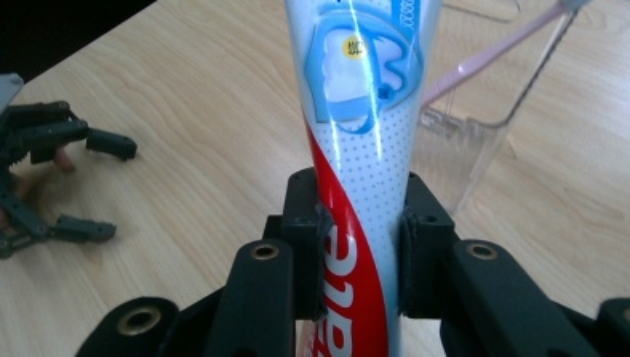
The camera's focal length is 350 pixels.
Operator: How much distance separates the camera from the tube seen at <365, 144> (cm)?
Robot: 8 cm.
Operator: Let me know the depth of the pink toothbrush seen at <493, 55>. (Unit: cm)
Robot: 20 cm.
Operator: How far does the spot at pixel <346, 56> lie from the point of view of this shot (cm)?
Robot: 8 cm.
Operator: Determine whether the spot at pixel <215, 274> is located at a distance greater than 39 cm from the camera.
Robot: No.
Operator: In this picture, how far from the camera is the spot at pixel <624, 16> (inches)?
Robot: 12 in.
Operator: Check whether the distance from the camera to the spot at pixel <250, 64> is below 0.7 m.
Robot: Yes.
